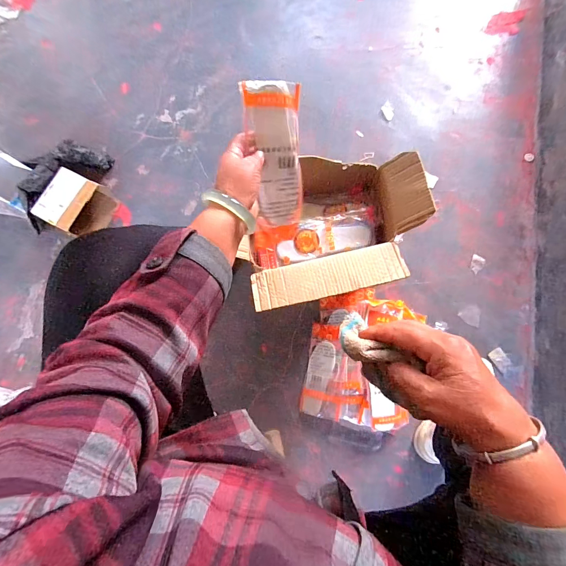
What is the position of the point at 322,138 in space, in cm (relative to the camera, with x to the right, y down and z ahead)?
(10.5, -38.0, 84.8)

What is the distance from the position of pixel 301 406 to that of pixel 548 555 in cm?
53.8

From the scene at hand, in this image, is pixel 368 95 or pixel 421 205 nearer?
pixel 421 205

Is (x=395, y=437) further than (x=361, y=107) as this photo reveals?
No

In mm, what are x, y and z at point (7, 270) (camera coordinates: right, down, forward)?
(-725, -33, 847)

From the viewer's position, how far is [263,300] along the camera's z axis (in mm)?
564

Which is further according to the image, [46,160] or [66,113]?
[66,113]

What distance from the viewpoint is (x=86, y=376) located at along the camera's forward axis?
0.235 m

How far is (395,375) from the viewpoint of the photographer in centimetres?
27.7

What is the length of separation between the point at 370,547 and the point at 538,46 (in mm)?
1284

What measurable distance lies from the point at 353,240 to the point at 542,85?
74.2cm

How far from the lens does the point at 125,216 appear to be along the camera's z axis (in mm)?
810

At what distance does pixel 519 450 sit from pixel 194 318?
28.1cm

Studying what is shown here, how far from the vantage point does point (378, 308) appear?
72.0 centimetres

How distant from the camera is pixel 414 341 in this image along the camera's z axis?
0.880 ft

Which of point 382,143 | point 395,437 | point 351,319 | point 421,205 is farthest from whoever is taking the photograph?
point 382,143

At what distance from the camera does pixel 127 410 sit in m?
0.234

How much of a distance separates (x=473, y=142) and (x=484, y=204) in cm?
17.7

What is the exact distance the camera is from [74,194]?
76.5 centimetres

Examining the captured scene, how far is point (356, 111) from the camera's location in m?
0.867

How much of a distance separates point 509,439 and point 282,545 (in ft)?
0.558

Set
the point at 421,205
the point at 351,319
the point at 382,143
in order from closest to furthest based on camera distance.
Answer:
the point at 351,319 < the point at 421,205 < the point at 382,143

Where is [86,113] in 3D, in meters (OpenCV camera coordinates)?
(-0.541, -0.468, 0.887)
